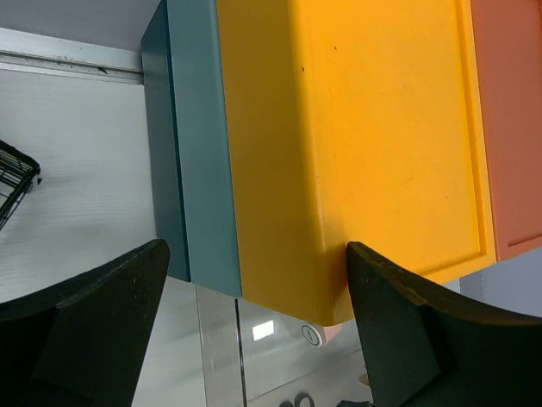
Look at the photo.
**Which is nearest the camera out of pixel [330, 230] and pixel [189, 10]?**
pixel [330, 230]

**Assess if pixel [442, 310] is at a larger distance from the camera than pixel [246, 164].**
No.

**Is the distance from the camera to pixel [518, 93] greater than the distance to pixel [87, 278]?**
Yes.

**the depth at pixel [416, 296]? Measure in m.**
0.084

